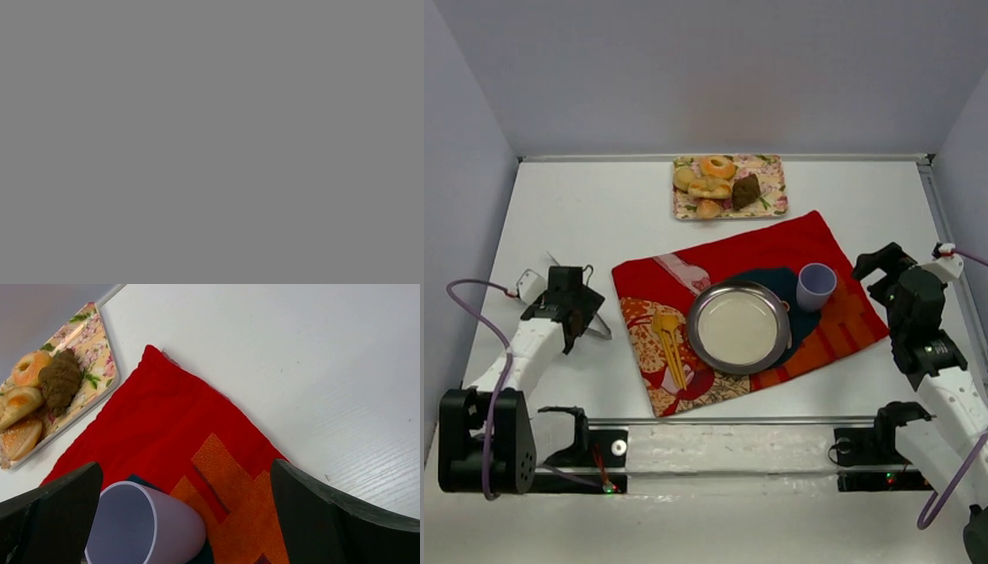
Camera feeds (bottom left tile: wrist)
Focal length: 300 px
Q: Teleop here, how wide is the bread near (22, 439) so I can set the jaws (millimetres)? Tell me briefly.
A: I'd say 50 mm.
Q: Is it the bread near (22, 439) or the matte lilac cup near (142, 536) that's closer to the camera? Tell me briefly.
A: The matte lilac cup is the nearer one.
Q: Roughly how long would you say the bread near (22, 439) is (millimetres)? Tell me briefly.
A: It's about 74 mm long.
